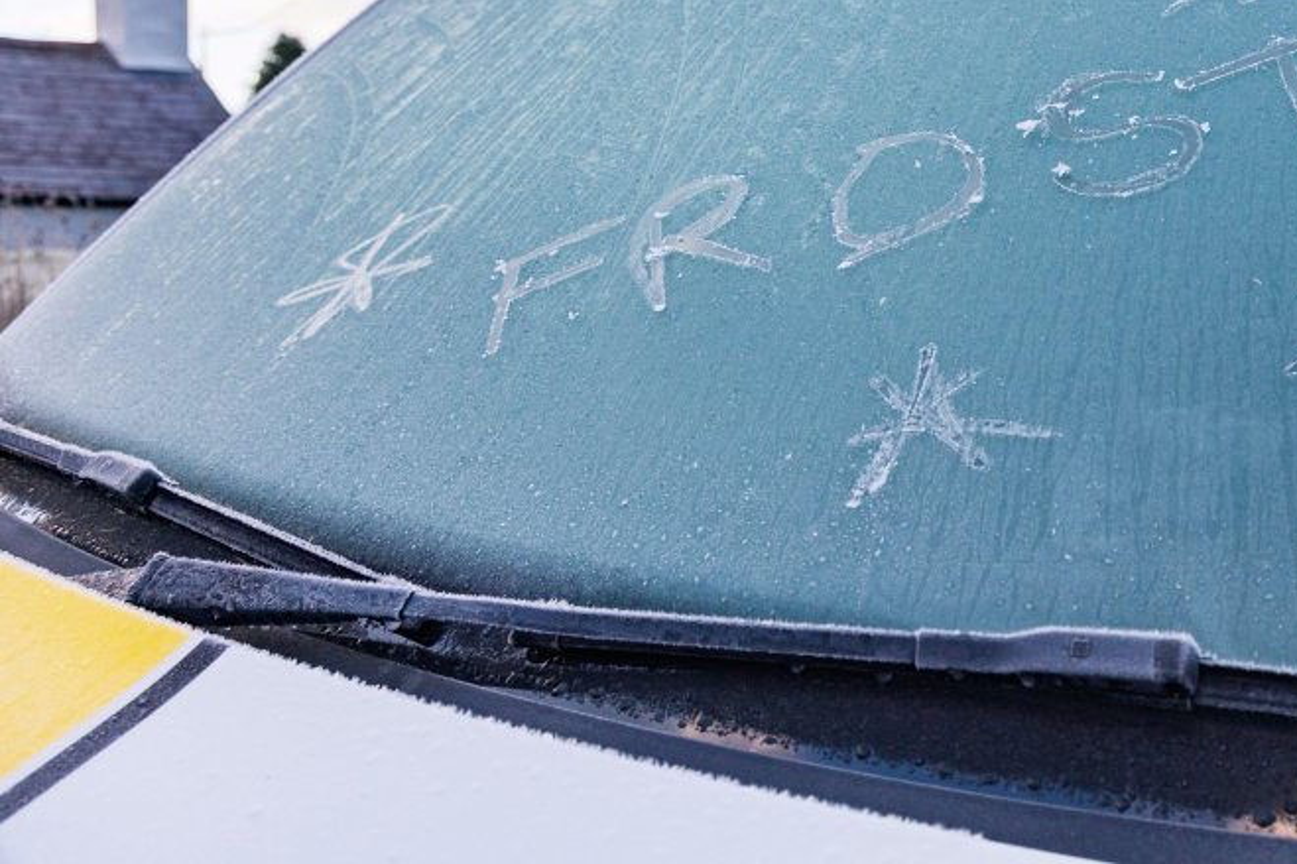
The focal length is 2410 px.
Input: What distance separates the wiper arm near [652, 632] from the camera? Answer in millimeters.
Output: Its depth is about 1213 mm.
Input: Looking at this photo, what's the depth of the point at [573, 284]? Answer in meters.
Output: 1.412 m.
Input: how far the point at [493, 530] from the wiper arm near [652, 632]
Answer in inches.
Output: The distance is about 5.4 in.
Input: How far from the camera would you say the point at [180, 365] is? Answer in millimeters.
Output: Its depth is about 1542 mm.
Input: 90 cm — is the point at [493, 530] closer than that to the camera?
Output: nope
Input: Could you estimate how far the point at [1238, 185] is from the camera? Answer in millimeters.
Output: Somewhere near 1305 mm.
